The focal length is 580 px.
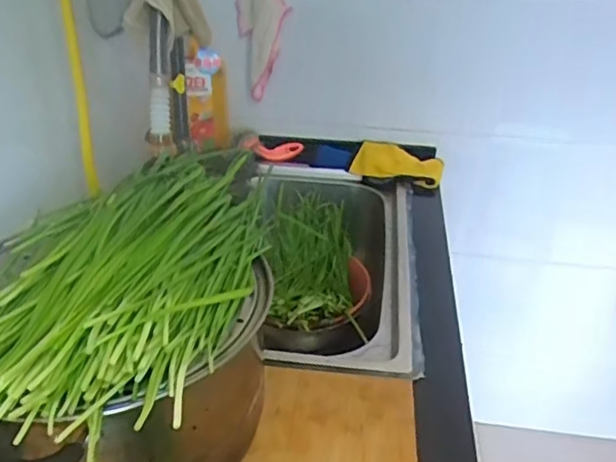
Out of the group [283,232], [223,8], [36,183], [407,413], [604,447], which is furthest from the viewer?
[604,447]

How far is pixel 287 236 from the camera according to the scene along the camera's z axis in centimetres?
105.2

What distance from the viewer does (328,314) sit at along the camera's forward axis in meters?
0.904

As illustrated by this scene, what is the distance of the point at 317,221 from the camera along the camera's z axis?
1.073 m

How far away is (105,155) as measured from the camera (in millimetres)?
1072

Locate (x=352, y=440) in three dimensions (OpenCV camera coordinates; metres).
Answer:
(0.044, 0.208, 0.575)

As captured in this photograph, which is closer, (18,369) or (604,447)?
(18,369)

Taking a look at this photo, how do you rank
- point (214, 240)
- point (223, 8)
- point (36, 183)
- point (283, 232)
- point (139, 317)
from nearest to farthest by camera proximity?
point (139, 317)
point (214, 240)
point (36, 183)
point (283, 232)
point (223, 8)

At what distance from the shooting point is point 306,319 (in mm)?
873

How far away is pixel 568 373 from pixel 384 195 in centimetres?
72.4

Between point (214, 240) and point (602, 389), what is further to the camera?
point (602, 389)

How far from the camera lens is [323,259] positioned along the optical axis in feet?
3.460

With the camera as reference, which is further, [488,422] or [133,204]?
[488,422]

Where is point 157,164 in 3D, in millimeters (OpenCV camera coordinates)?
(-165, -73, 636)

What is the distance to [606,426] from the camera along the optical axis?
1446mm

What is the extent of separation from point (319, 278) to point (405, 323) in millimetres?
344

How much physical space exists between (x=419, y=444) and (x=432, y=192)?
24.18 inches

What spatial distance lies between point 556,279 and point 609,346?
223 mm

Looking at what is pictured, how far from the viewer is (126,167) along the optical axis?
108.5cm

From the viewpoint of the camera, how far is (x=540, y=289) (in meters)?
1.333

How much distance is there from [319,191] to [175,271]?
724 millimetres

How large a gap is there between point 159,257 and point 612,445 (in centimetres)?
143.8

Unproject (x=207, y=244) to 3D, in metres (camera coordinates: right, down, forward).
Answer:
(-0.092, 0.012, 0.529)
